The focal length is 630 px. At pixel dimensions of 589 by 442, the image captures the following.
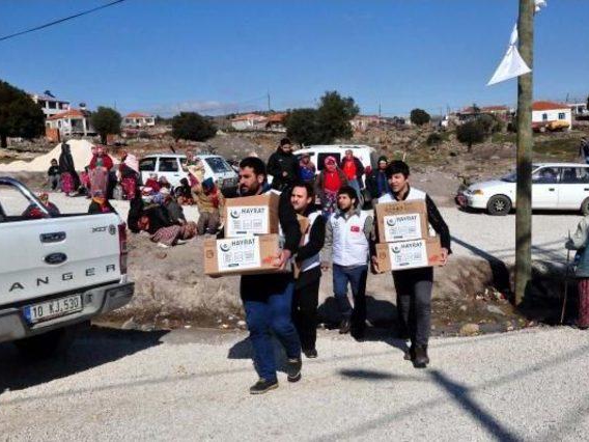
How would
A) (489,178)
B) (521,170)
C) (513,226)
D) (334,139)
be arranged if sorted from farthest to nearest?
(334,139) > (489,178) > (513,226) > (521,170)

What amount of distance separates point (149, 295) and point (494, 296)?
17.0 ft

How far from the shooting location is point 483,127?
2703 inches

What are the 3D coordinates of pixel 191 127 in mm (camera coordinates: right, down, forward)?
(-12199, -11104, 74366)

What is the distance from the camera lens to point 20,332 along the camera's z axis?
16.2 ft

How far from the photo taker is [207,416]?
4.78 metres

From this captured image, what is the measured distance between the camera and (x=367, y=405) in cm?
486

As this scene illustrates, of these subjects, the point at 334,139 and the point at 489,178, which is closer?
the point at 489,178

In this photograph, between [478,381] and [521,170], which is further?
[521,170]

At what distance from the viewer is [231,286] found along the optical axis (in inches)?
355

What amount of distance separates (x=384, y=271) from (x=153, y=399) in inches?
90.1

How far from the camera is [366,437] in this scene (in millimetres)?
4290

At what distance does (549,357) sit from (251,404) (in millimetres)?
2958

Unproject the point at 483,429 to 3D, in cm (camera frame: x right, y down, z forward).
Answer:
(133, 146, 436)

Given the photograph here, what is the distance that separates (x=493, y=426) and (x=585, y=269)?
3.31 metres

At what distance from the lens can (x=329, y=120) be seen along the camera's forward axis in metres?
61.7

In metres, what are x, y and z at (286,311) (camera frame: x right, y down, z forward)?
(-0.06, 0.76, 5.25)

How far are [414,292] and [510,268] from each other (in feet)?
16.8

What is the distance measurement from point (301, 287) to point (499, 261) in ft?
18.2

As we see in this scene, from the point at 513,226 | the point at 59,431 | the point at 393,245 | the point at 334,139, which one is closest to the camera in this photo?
the point at 59,431

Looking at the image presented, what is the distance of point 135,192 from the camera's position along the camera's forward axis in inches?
523

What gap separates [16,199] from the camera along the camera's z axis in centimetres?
2204

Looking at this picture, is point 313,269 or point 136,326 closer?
point 313,269
